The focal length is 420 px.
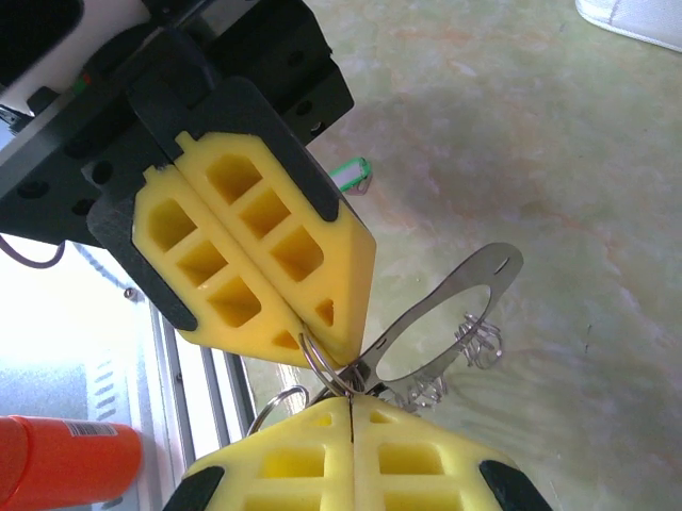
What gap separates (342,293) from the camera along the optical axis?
9.8 cm

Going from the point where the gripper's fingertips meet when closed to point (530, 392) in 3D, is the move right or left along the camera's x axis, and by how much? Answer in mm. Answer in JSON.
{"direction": "right", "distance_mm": 112}

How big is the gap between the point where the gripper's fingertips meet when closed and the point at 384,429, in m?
0.02

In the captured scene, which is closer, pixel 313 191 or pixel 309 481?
pixel 309 481

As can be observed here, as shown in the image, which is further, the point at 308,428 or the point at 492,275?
the point at 492,275

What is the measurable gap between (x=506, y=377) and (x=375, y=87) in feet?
0.92

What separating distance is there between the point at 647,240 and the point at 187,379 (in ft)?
1.13

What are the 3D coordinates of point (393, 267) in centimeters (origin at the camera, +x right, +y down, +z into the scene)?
(3.7, 0.9, 31.1)

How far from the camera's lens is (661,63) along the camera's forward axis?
12.38 inches

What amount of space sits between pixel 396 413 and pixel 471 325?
0.21 meters

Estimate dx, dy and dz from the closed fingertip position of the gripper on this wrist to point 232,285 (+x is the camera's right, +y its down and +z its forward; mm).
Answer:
(-29, -29, 8)

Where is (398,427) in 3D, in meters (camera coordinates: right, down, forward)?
(0.010, 0.031, 0.076)

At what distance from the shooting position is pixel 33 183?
10.5cm

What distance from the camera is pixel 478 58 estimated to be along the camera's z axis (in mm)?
369

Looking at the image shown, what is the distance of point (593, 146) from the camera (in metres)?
0.30

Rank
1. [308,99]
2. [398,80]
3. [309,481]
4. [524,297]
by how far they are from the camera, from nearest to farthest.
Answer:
[309,481] < [308,99] < [524,297] < [398,80]

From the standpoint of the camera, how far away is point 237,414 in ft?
0.99

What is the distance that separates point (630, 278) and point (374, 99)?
254 millimetres

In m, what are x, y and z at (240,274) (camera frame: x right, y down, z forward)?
(-0.025, 0.004, 0.099)

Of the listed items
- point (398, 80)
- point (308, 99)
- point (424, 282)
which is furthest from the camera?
point (398, 80)

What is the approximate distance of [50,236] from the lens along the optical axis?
120 millimetres

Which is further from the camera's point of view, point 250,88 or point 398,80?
point 398,80

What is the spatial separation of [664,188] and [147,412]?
40.8 centimetres

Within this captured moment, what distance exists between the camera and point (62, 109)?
10.2cm

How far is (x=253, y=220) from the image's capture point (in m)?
0.10

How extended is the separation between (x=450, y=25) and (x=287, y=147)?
377 millimetres

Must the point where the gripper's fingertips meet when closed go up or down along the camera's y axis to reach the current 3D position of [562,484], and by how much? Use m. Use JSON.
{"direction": "down", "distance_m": 0.091}
